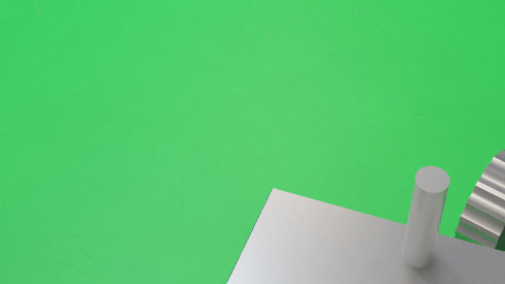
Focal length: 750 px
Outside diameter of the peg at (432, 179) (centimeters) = 1.0
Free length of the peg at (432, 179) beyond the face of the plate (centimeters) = 4.0
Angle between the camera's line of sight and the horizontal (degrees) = 48
